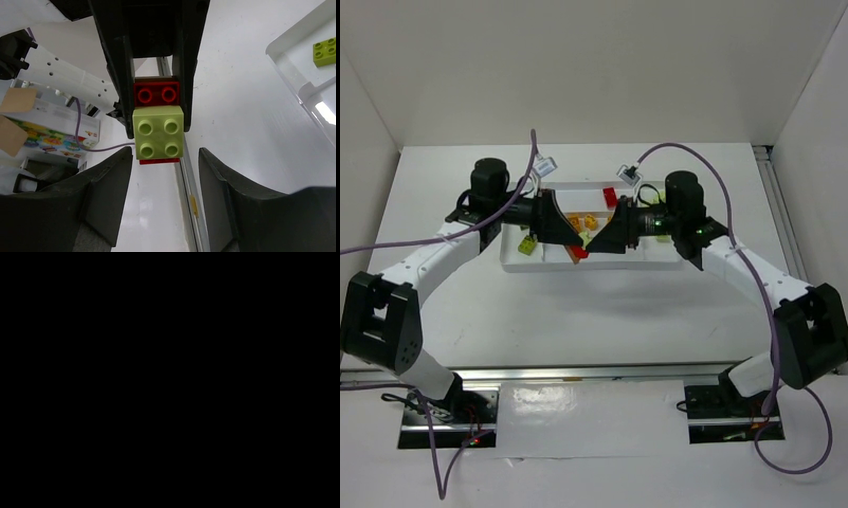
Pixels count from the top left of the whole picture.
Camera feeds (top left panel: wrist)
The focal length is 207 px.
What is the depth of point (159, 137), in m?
0.131
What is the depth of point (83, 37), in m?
0.675
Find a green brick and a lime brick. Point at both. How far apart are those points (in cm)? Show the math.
Green brick: at (158, 132), depth ~ 13.0 cm
Lime brick: at (325, 51), depth ~ 30.2 cm
Difference across the image ~ 26.2 cm
Depth difference = 30.2 - 13.0 = 17.2 cm
Distance = sqrt(difference across the image**2 + depth difference**2) = sqrt(26.2**2 + 17.2**2) = 31.3 cm
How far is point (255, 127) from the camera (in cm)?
36.7
